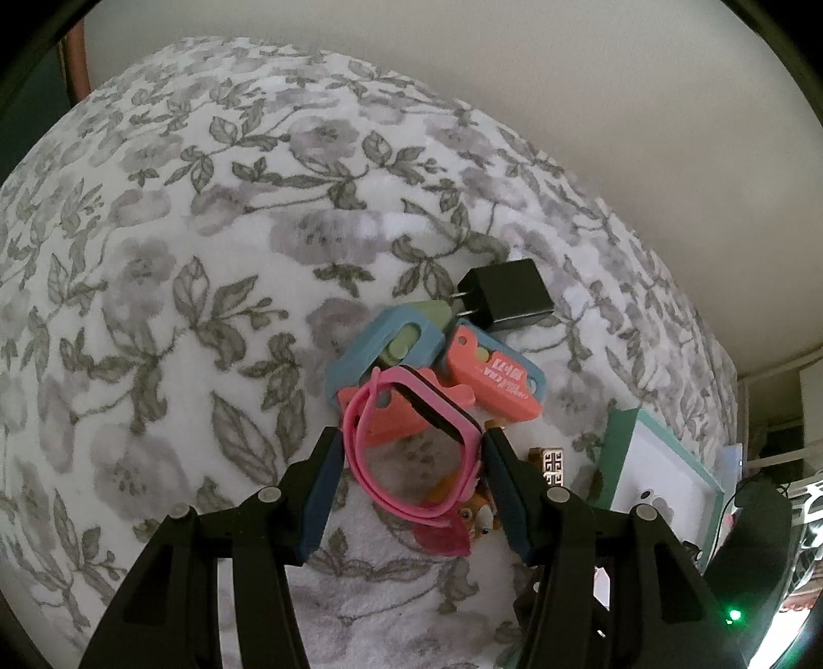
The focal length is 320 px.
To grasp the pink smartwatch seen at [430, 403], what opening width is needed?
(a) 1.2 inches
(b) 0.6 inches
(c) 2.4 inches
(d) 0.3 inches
(c)

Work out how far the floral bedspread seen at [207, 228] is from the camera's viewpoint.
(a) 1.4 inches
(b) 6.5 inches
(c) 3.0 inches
(b)

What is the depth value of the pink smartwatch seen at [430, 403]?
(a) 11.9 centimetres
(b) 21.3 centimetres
(a)

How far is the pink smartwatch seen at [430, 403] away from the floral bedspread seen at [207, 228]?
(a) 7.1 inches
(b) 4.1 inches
(a)

